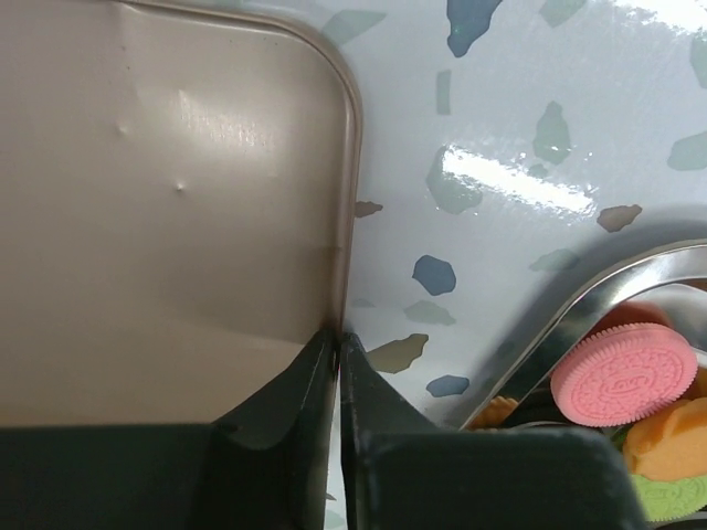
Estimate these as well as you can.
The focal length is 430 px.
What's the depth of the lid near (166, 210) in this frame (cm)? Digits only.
12.3
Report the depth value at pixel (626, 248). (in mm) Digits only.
122
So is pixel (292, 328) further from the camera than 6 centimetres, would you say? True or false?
true
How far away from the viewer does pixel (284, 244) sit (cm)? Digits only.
12.7
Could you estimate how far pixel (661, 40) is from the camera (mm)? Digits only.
93
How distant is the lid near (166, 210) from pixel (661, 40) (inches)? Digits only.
5.1
